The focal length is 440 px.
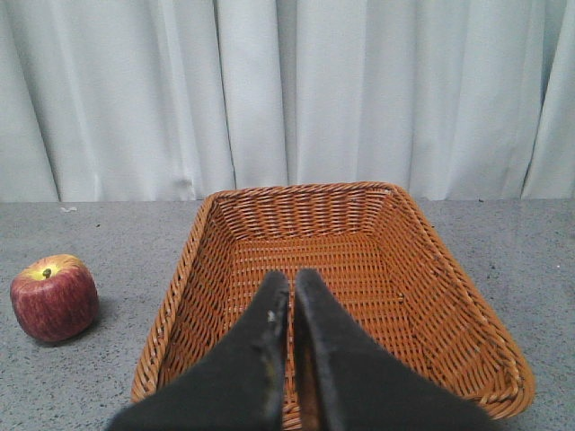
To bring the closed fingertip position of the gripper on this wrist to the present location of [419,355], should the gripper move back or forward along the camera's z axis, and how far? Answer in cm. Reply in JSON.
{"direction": "forward", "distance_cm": 23.7}

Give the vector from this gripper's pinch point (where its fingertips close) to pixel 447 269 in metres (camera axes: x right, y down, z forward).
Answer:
(0.134, 0.027, 0.255)

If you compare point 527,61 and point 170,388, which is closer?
point 170,388

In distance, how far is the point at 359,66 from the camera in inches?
23.05

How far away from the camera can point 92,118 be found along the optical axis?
2.096 ft

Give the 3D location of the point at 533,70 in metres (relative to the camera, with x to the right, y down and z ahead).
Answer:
(0.316, -0.164, 0.577)

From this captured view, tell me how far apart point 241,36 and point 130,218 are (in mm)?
295

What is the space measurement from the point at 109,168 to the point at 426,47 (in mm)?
488

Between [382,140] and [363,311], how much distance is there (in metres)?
0.30

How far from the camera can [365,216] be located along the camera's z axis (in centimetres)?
54.4

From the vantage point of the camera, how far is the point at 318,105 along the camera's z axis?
0.61 meters

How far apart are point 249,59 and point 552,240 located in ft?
1.45

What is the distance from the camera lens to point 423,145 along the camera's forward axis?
2.143ft

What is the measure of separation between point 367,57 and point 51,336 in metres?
0.47

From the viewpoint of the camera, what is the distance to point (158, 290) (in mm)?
468

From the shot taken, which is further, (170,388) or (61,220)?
(61,220)

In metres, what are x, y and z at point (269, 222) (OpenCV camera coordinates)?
(-0.023, 0.030, 0.541)

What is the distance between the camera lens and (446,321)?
0.35 meters

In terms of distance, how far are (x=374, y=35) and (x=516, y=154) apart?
0.26 metres

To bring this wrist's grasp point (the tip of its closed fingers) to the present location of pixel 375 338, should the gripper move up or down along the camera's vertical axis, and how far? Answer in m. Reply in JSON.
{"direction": "down", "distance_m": 0.085}

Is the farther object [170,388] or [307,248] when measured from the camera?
[307,248]

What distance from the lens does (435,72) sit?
60.9 cm

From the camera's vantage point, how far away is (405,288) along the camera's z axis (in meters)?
0.42

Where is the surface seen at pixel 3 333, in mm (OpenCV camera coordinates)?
(-263, 126, 413)

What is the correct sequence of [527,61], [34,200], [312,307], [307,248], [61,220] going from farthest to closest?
[34,200]
[61,220]
[527,61]
[307,248]
[312,307]

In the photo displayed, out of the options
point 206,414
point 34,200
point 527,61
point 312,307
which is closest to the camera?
point 206,414

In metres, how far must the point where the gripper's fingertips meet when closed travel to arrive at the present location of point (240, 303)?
0.32
